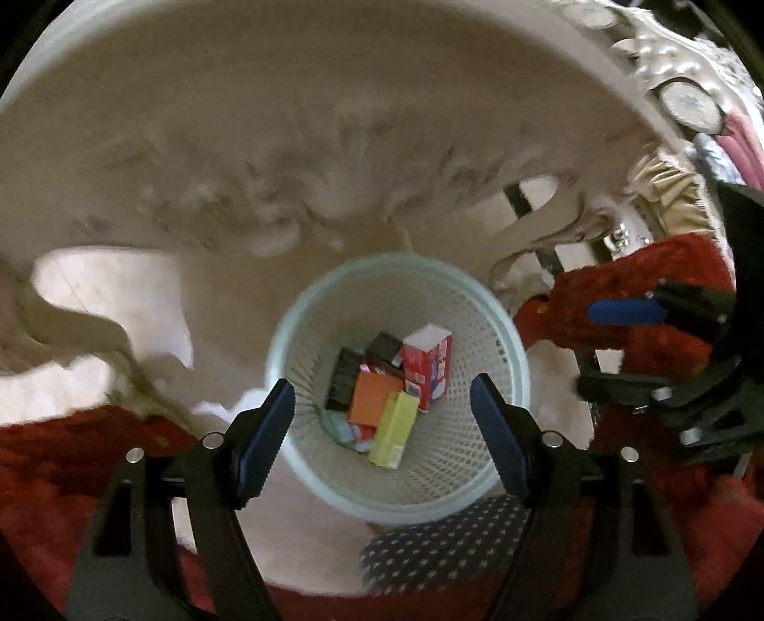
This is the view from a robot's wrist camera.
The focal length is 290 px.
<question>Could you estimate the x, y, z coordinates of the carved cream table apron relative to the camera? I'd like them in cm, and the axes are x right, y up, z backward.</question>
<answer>(-5.6, 7.6, -15.4)</answer>
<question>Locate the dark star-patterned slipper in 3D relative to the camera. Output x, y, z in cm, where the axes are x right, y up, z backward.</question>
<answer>(5.9, -24.0, -21.9)</answer>
